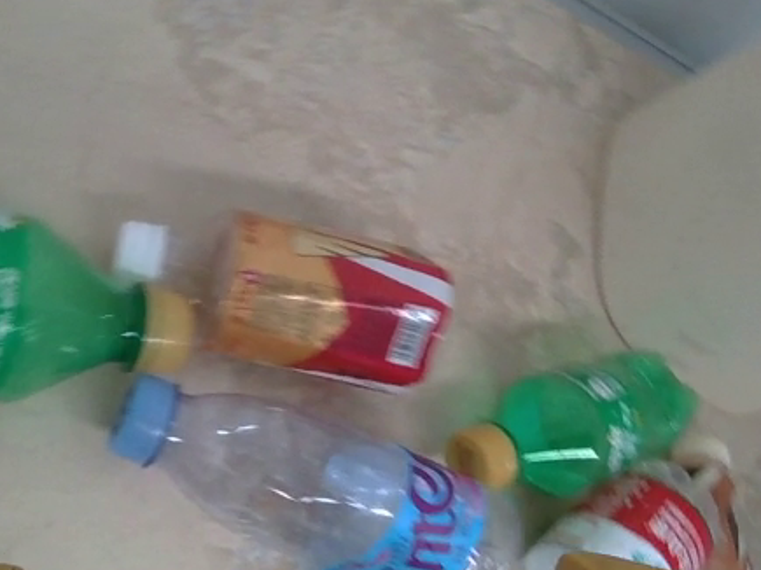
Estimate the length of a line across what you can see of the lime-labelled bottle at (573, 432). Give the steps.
Actual span ≈ 5.6 cm
Edge pixels: (545, 373), (597, 481)
Span in pixels = sqrt((597 - 545)^2 + (481 - 373)^2) = 120 px
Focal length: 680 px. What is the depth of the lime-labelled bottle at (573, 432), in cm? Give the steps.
Depth = focal length * actual span / span in pixels = 680 * 5.6 / 120 = 31.7 cm
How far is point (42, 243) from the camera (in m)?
0.211
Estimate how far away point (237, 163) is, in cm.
32.2
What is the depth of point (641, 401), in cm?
34.3
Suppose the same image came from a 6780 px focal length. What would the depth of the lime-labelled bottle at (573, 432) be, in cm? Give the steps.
Depth = focal length * actual span / span in pixels = 6780 * 5.6 / 120 = 316.4 cm
